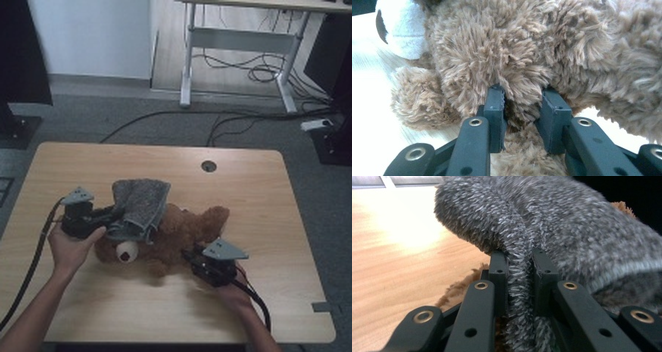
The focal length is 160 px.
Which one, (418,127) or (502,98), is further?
(418,127)

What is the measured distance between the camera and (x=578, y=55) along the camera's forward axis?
0.259 feet

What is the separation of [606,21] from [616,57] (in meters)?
0.018

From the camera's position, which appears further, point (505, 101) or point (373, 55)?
point (373, 55)

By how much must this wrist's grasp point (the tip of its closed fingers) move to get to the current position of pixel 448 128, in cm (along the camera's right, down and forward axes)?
(-6.5, 3.3, 4.3)

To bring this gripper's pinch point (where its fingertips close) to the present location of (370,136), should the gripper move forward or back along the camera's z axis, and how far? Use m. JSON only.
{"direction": "forward", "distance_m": 0.032}

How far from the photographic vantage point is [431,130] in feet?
0.485

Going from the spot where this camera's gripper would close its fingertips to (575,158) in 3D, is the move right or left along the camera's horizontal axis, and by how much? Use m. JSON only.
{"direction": "right", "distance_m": 0.021}

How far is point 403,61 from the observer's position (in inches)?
9.17

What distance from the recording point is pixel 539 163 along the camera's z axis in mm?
82

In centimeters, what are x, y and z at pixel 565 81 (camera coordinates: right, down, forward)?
(3.2, -0.4, 8.7)

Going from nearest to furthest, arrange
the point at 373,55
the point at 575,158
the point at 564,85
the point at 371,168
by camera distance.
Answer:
1. the point at 575,158
2. the point at 564,85
3. the point at 371,168
4. the point at 373,55

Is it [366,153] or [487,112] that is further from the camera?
[366,153]

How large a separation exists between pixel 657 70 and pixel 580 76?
0.031 meters

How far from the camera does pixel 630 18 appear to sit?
7.2 centimetres

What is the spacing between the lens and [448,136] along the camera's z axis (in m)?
0.145

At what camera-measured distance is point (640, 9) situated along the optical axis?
0.229 ft

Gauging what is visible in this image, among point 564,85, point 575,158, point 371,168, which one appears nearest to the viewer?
point 575,158

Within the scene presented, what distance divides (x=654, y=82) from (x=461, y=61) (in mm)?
99

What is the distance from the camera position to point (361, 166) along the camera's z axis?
0.409 feet

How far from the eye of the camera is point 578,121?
7.2 centimetres

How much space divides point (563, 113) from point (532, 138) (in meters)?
0.026

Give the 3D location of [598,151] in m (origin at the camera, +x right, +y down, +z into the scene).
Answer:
(0.032, 0.022, 0.055)

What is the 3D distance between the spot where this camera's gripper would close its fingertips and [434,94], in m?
0.073

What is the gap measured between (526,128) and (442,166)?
0.160ft

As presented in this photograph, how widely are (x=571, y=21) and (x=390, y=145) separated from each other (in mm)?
170

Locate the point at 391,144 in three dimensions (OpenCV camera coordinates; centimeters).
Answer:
(-10.3, 5.0, 14.0)
